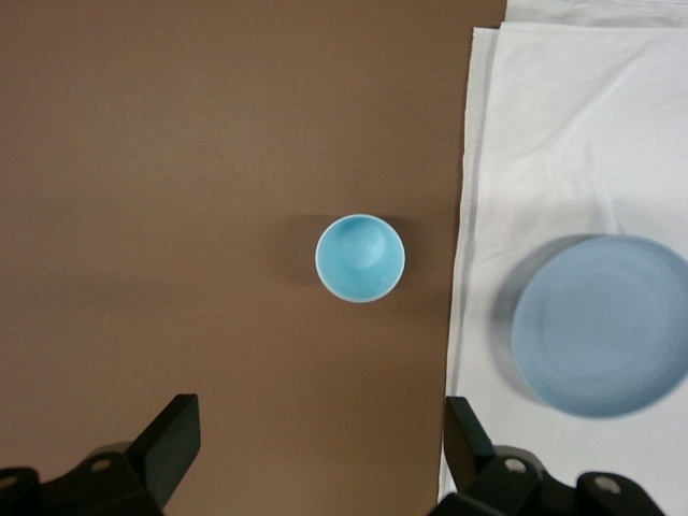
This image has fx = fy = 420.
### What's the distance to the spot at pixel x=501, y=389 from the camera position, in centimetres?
It's 46.2 cm away.

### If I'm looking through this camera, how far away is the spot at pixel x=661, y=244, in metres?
Roughly 0.409 m.

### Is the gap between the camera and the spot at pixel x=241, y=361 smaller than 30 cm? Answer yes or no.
No

